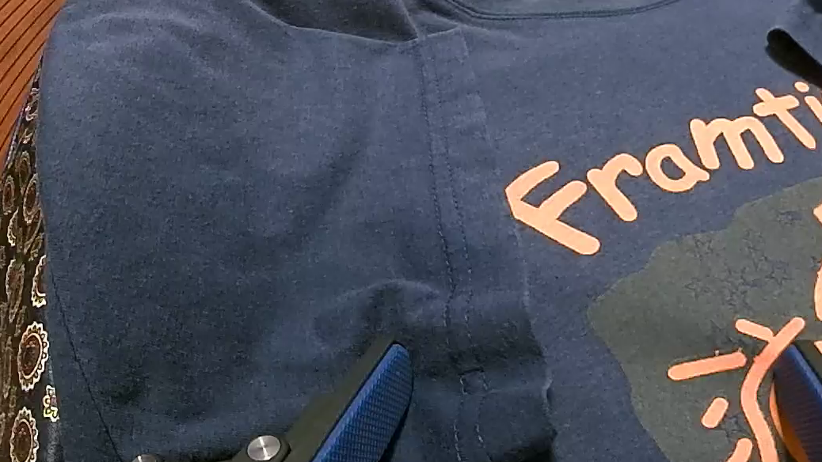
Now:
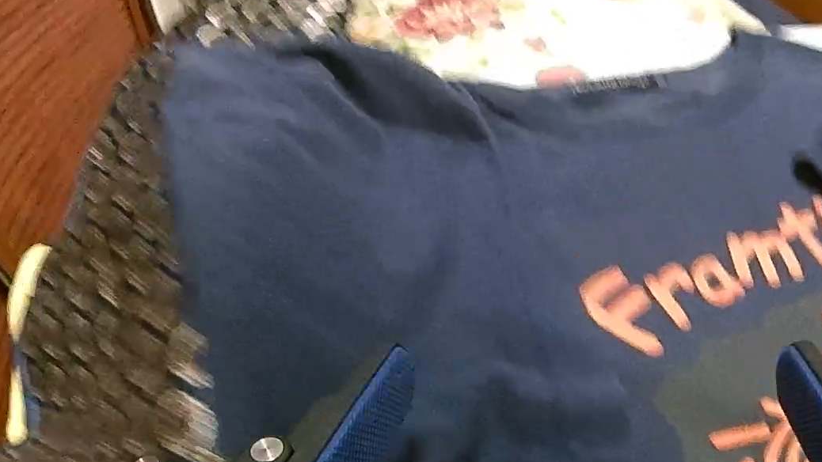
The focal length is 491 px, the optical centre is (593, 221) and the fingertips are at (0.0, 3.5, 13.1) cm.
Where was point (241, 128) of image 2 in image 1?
[127, 36]
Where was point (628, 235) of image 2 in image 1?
[568, 124]
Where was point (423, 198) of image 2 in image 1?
[328, 97]
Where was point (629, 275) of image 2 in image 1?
[566, 168]
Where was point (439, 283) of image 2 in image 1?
[336, 189]
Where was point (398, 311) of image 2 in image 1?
[284, 221]
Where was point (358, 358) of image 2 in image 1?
[229, 277]
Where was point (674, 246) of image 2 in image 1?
[623, 133]
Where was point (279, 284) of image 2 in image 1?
[147, 195]
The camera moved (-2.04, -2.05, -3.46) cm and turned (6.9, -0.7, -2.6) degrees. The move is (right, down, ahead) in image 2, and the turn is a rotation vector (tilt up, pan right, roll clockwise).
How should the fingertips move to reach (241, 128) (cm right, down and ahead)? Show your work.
Match in image 1: (127, 36)
Lens distortion: too large to triangulate
Estimated depth ≈ 13.9 cm
Right of the camera ≈ -12.5 cm
Down from the camera ≈ -3.3 cm
From the fingertips = (right, down, depth) − fingertips = (-12.5, -3.3, 13.9) − (0.0, 3.5, 13.1) = (-12.5, -6.8, 0.8) cm
Is that point where the fingertips would close? no
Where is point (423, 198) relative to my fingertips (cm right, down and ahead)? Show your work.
Match in image 1: (328, 97)
Lens distortion: too large to triangulate
Estimated depth ≈ 18.6 cm
Right of the camera ≈ -6.7 cm
Down from the camera ≈ -0.9 cm
From the fingertips = (right, down, depth) − fingertips = (-6.7, -0.9, 18.6) − (0.0, 3.5, 13.1) = (-6.7, -4.4, 5.5) cm
Is that point where the fingertips would close? no
